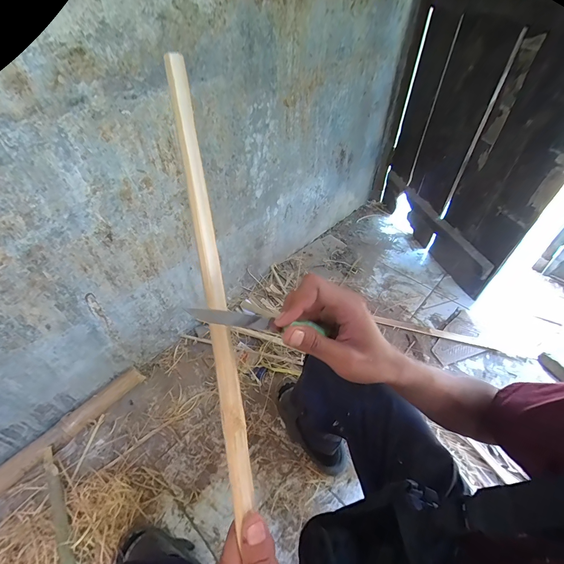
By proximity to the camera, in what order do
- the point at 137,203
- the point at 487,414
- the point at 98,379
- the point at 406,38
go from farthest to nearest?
the point at 406,38
the point at 98,379
the point at 137,203
the point at 487,414

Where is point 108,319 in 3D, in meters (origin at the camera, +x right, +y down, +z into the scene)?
(-0.517, 0.113, 0.880)

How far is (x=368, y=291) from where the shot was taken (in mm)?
1343

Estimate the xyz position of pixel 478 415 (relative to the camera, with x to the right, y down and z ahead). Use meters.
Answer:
(0.247, 0.167, 0.371)

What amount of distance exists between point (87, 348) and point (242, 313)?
546mm

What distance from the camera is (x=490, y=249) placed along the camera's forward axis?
1.152 meters

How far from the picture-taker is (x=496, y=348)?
115.7cm

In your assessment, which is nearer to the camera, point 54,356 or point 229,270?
point 54,356

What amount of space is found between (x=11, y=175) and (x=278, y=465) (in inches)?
37.29

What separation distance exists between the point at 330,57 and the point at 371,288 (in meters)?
0.908

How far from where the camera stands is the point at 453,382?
383mm

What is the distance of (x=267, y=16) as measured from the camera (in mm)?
785

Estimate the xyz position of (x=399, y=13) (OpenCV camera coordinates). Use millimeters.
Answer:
(502, -1148, 1267)

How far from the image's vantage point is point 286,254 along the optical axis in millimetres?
1462

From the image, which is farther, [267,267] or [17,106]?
[267,267]

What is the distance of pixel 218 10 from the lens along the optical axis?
685mm

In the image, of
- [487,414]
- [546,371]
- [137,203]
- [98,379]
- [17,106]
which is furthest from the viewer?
[546,371]

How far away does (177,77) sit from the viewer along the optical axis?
290 millimetres

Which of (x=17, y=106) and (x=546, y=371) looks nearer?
(x=17, y=106)

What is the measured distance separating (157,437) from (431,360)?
0.983 meters

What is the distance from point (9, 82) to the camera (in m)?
0.497

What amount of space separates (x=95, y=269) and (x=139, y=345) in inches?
14.32

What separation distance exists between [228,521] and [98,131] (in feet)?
3.284
